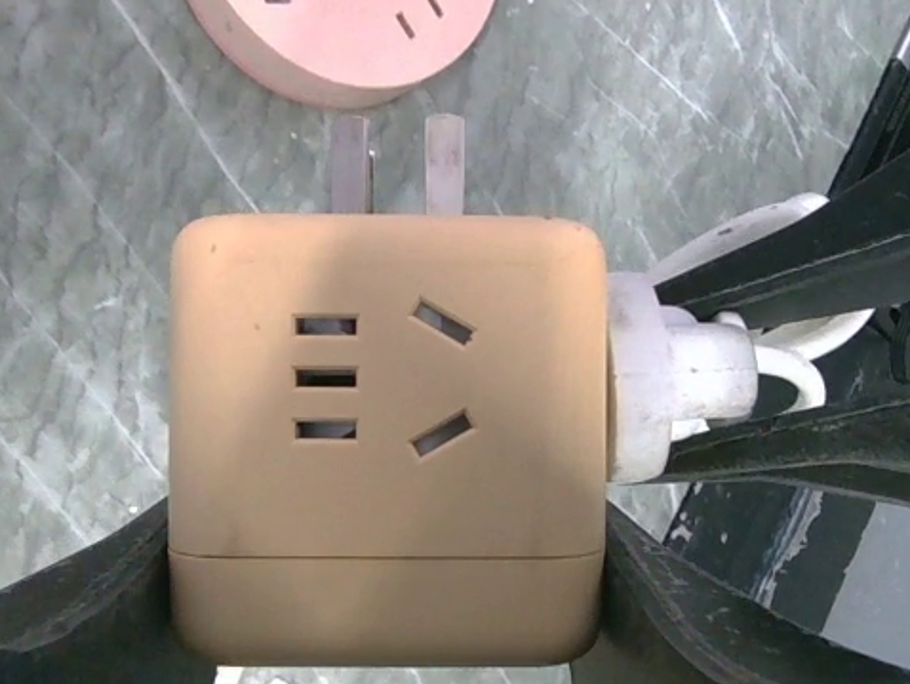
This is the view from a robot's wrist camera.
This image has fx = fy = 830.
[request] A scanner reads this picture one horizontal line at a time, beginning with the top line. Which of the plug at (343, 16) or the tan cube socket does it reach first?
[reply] The plug
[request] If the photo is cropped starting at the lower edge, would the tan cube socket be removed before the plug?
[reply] Yes
